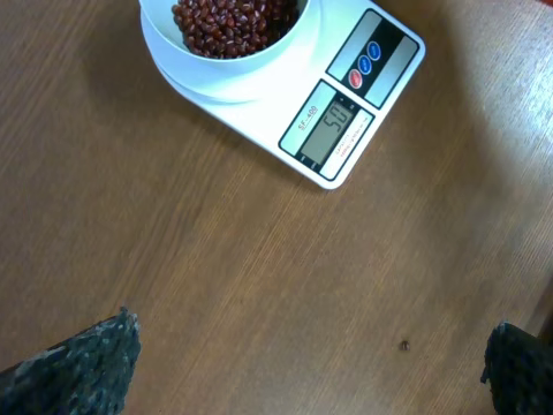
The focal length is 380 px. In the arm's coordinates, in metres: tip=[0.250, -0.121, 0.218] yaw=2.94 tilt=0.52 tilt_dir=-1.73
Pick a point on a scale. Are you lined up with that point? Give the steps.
Scale: pixel (307, 104)
Going straight down, the gripper lands at: (322, 265)
Gap right in the picture: about -0.015 m
Gap up in the picture: about 0.134 m
Picture right, in the arm's axes = (cos(yaw), sin(yaw)) = (cos(2.94), sin(2.94)) = (-0.980, 0.200)
Picture up, in the arm's axes = (-sin(yaw), cos(yaw)) = (-0.200, -0.980)
Move = gap right * picture right + gap up * picture up = -0.015 * (-0.980, 0.200) + 0.134 * (-0.200, -0.980) = (-0.012, -0.134) m
New position = tip + move = (0.250, -0.121) + (-0.012, -0.134) = (0.238, -0.255) m
Length of the move = sqrt((-0.012)^2 + (-0.134)^2) = 0.135 m
Lined up (within 0.02 m)? 0.135 >= 0.02, so no
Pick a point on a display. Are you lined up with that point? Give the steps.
Display: pixel (332, 126)
Going straight down, the gripper lands at: (322, 265)
Gap right in the picture: about 0.007 m
Gap up in the picture: about 0.117 m
Picture right, in the arm's axes = (cos(yaw), sin(yaw)) = (cos(2.94), sin(2.94)) = (-0.980, 0.200)
Picture up, in the arm's axes = (-sin(yaw), cos(yaw)) = (-0.200, -0.980)
Move = gap right * picture right + gap up * picture up = 0.007 * (-0.980, 0.200) + 0.117 * (-0.200, -0.980) = (-0.030, -0.113) m
New position = tip + move = (0.250, -0.121) + (-0.030, -0.113) = (0.220, -0.234) m
Length of the move = sqrt((-0.030)^2 + (-0.113)^2) = 0.117 m
Lined up (within 0.02 m)? 0.117 >= 0.02, so no
